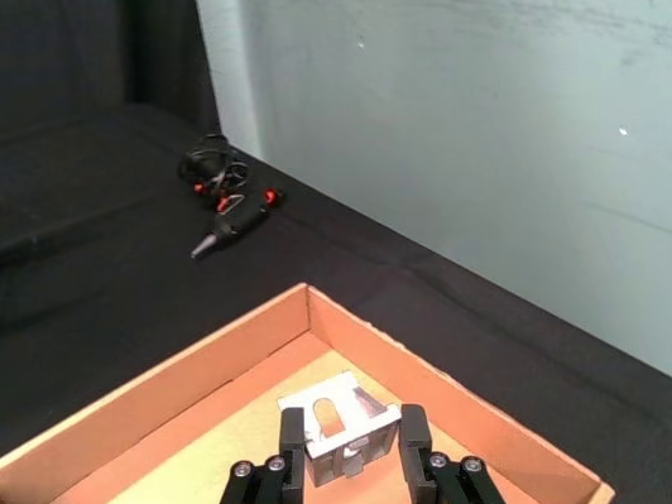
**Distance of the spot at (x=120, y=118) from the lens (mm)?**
717 mm

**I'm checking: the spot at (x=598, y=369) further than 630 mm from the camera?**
no

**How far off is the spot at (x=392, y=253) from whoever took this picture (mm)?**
424 mm

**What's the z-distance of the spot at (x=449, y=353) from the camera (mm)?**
332 mm

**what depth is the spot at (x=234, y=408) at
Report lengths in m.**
0.292 m

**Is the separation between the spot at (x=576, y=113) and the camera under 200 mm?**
no

